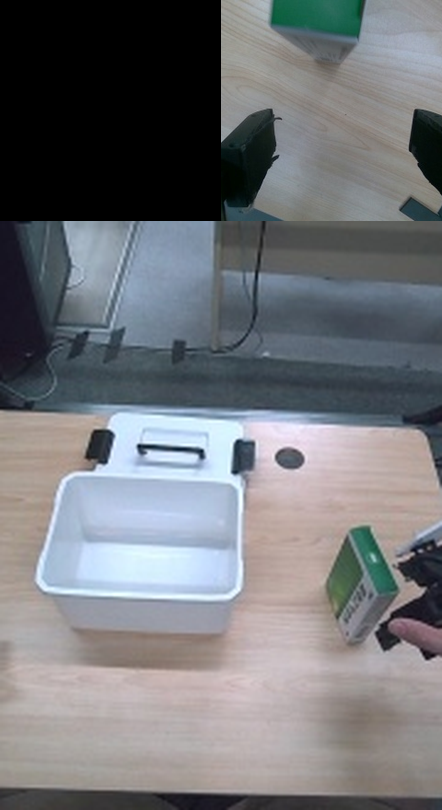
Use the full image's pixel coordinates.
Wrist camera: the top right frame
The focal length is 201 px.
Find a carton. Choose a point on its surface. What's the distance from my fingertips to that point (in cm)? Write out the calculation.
Where the fingertips would meet: at (342, 121), depth: about 11.2 cm
Carton: at (319, 24), depth: about 5.9 cm
Forward = object depth - fingertip depth = 5.9 - 11.2 = -5.3 cm
Right of the fingertips: about -1.1 cm
Down from the fingertips: about -3.2 cm
Distance = sqrt(forward^2 + right^2 + down^2) = sqrt((-5.3)^2 + (-1.1)^2 + (-3.2)^2) = 6.3 cm
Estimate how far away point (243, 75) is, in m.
0.206
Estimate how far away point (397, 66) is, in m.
0.196
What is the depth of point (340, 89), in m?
0.203
